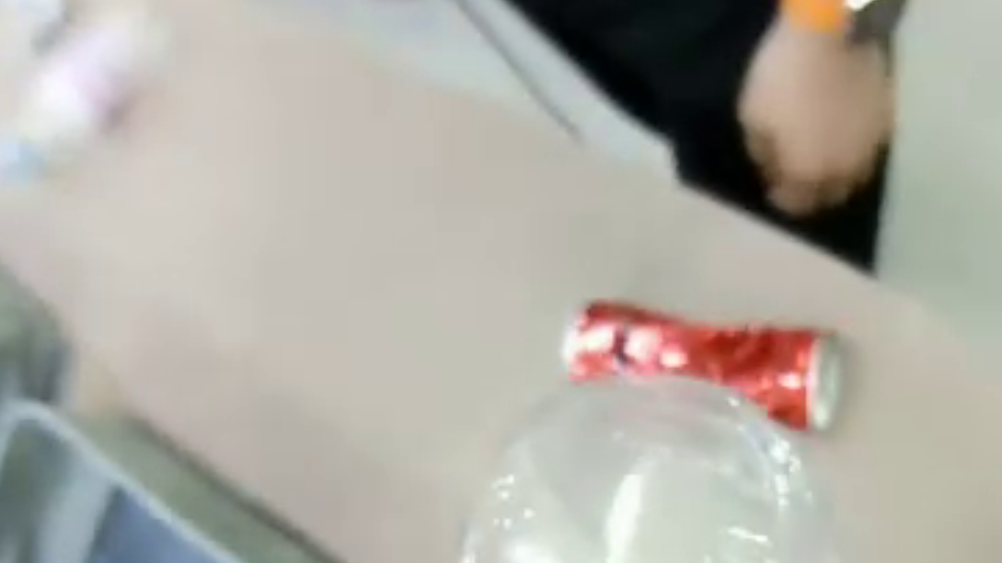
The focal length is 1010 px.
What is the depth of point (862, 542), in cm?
47.0
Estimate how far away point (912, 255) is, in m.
1.337
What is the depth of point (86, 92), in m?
0.645
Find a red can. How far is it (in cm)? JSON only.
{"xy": [782, 365], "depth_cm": 44.6}
